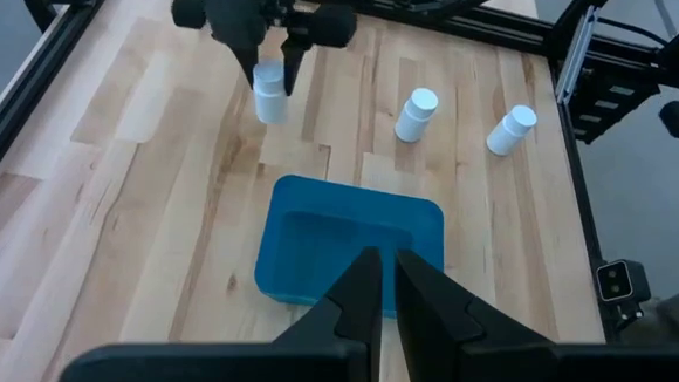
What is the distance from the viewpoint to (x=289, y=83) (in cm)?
44.2

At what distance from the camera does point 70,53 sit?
516 millimetres

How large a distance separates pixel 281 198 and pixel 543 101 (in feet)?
1.570

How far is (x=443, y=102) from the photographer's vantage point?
0.582 metres

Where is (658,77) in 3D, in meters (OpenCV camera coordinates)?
(0.599, -0.213, 0.684)

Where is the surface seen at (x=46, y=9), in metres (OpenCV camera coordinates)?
(-0.400, -0.247, 0.534)

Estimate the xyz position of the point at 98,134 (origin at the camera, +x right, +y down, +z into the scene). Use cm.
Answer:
(-29.0, -6.9, 46.7)

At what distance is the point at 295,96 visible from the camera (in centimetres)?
54.1

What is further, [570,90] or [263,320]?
[570,90]

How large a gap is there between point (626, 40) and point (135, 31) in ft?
2.727

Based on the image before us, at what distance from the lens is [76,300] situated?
380 mm

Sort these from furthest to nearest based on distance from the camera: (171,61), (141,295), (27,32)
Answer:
1. (27,32)
2. (171,61)
3. (141,295)

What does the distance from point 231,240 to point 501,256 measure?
33.4 centimetres

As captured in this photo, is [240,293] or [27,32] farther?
[27,32]

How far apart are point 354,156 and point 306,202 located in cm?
11.0

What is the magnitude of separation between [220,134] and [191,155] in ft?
0.152

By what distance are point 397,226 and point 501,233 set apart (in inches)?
5.73

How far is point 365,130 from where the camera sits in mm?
533

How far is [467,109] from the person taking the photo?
1.916ft

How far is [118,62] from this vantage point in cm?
52.1

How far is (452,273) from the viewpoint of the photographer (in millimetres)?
454

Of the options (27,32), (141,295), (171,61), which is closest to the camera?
(141,295)

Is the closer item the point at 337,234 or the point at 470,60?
the point at 337,234
